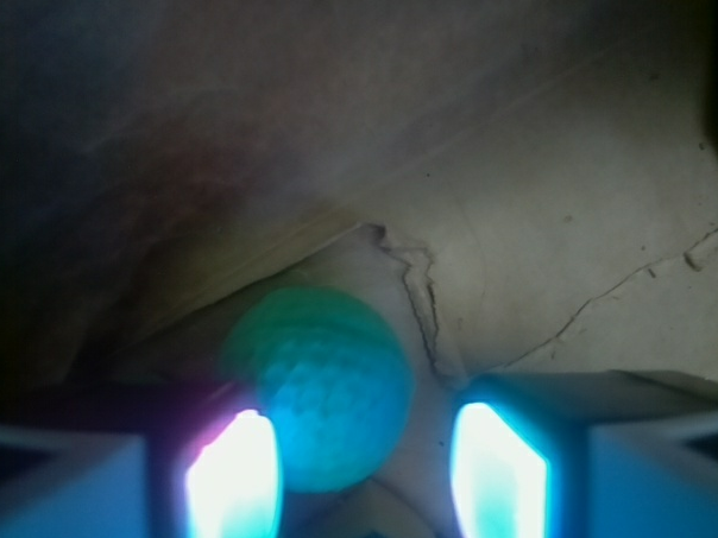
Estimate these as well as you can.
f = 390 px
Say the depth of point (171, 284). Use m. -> That's 0.114 m.
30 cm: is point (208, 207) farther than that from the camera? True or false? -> False
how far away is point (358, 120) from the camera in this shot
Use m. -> That's 0.109 m.
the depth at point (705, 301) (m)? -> I'd say 0.115 m.
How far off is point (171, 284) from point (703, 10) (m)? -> Around 0.191 m, point to point.
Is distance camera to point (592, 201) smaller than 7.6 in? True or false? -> True
